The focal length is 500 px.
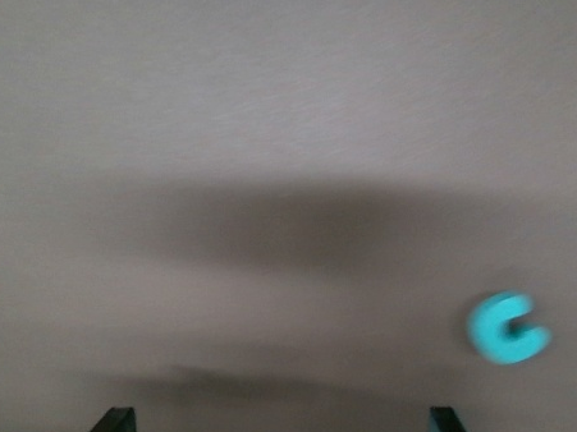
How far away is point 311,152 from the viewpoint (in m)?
0.175

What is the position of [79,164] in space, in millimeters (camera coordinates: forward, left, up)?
(180, 74, 18)

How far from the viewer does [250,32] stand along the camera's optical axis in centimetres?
17.2

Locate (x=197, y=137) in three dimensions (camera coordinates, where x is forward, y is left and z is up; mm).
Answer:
(177, 32, 28)

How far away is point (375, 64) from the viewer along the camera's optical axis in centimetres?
17.1

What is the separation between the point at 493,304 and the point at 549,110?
0.071m

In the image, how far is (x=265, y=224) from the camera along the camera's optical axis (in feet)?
0.588

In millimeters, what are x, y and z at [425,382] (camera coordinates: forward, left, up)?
(183, -52, -63)

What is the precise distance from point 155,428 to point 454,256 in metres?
0.131

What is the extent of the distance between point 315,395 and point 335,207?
72mm

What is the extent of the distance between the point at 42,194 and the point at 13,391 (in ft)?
0.254

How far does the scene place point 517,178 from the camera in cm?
17.3

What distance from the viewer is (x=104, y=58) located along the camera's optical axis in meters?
0.175

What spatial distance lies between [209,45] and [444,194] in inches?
3.83

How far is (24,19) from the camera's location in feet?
0.575

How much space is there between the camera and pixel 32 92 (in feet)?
0.584

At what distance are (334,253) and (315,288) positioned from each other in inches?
0.58

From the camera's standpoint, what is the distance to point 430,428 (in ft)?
0.460
